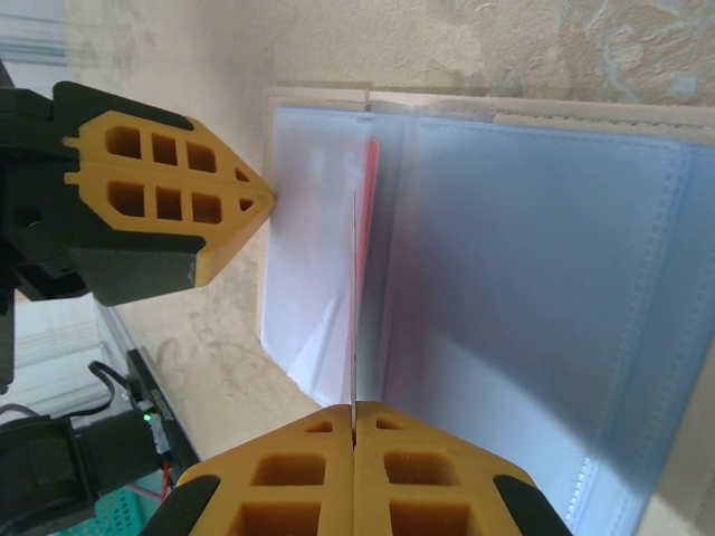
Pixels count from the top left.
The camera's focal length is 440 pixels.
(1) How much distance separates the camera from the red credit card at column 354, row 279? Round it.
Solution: 6 inches.
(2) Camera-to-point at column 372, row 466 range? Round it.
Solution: 3 inches.
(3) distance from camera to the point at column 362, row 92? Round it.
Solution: 5 inches.
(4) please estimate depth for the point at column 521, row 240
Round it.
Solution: 4 inches.
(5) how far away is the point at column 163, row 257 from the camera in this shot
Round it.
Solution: 5 inches.
